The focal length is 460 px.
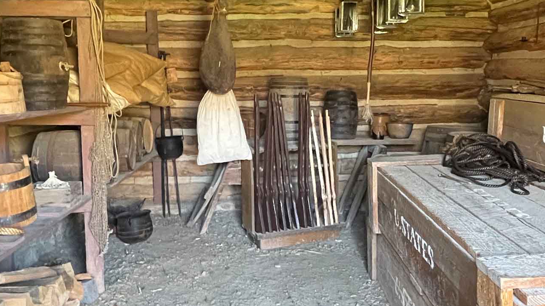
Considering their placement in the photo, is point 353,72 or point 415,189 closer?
point 415,189

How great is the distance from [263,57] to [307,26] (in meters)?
0.57

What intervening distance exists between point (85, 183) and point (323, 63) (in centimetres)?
268

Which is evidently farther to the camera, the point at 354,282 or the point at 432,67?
the point at 432,67

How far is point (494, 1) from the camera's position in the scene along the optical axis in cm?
450

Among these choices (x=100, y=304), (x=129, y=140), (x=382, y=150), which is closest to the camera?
(x=100, y=304)

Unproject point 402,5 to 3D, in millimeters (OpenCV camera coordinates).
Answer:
(971, -1100, 3316)

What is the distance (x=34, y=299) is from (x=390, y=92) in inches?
145

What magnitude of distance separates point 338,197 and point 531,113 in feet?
7.33

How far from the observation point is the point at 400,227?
99.5 inches

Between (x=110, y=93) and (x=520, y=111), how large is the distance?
8.66 ft

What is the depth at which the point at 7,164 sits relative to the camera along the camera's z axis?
8.13ft

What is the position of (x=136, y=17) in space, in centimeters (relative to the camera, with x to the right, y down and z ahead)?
(-137, -138, 467)

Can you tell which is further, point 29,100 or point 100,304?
point 100,304

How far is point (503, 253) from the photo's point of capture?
1511 mm

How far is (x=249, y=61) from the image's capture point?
15.4 ft

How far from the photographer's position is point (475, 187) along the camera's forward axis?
237 cm

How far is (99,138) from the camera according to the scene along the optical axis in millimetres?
3035

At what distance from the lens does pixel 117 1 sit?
4.64 m

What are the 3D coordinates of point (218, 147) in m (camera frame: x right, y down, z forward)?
(-0.49, -0.06, 4.18)

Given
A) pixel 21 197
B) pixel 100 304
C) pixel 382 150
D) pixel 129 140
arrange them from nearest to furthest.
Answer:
1. pixel 21 197
2. pixel 100 304
3. pixel 129 140
4. pixel 382 150

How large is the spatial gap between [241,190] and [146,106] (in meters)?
1.30

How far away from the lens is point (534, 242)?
1.60 m
